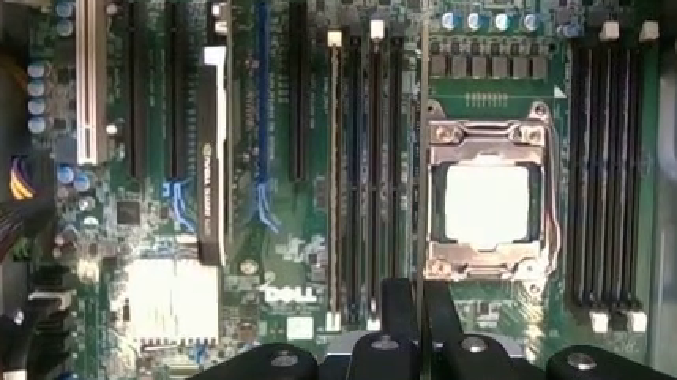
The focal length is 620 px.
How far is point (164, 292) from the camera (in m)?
0.309
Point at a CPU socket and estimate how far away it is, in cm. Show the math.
Pixel: (493, 180)
Opposite edges: (492, 278), (493, 121)
Size in pixels = √((493 - 492)² + (278 - 121)²) = 157 px
True size ≈ 8.2 cm
Depth = focal length × true size / size in pixels = 620 × 8.2 / 157 = 32.4 cm
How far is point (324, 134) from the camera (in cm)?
31.7
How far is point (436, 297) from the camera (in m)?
0.139
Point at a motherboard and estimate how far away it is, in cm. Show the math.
Pixel: (291, 112)
Opposite edges: (52, 172), (653, 126)
Size in pixels = √((653 - 52)² + (172 - 126)²) = 603 px
True size ≈ 30.7 cm
Depth = focal length × true size / size in pixels = 620 × 30.7 / 603 = 31.6 cm
